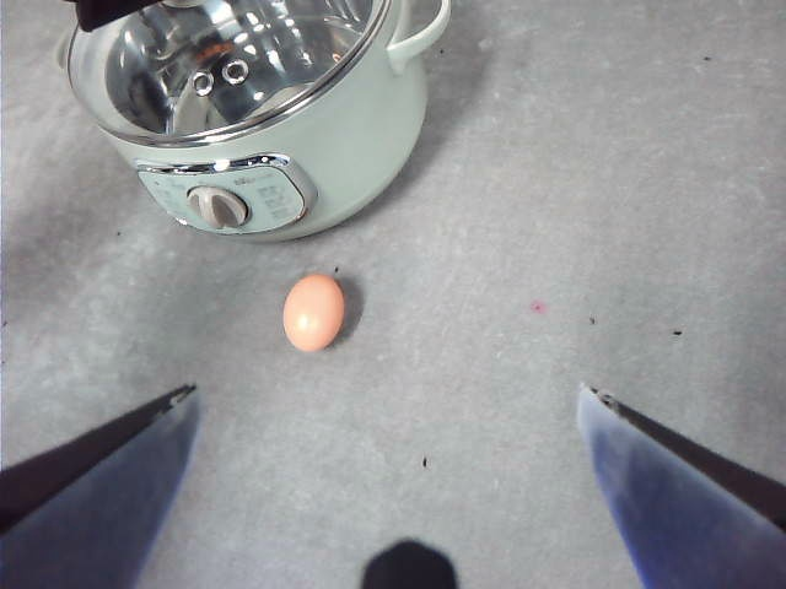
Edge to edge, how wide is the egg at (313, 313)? About 4.4 centimeters.
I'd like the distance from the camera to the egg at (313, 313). 38.5 centimeters or so.
